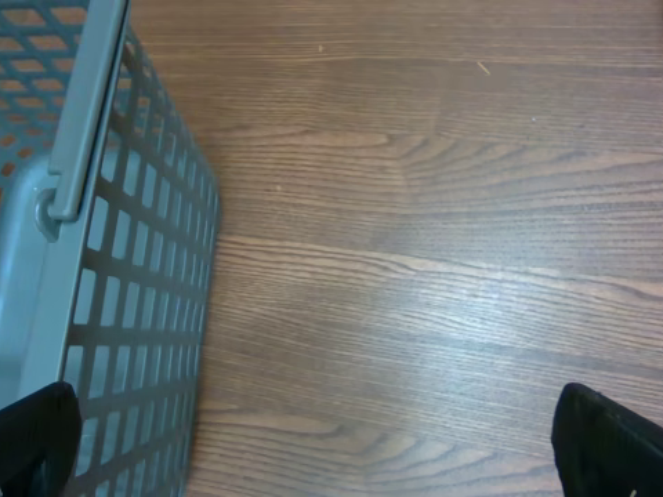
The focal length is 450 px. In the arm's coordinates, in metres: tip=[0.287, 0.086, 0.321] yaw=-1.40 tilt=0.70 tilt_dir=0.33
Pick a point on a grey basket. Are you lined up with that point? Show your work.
Grey basket: pixel (112, 209)
Spot straight below the gripper: (357, 370)
Gap right in the image ≈ -0.127 m
Gap up in the image ≈ 0.090 m
Image right, in the arm's axes = (cos(yaw), sin(yaw)) = (cos(-1.40), sin(-1.40)) = (0.170, -0.985)
Image up, in the arm's axes = (-sin(yaw), cos(yaw)) = (0.985, 0.170)
Move = gap right × image right + gap up × image up = -0.127 × (0.170, -0.985) + 0.090 × (0.985, 0.170) = (0.067, 0.140) m
Target = tip + move = (0.287, 0.086) + (0.067, 0.140) = (0.354, 0.226) m
Distance to move = √(0.067² + 0.140²) = 0.155 m
Lined up (within 0.02 m)? 0.155 ≥ 0.02, so no
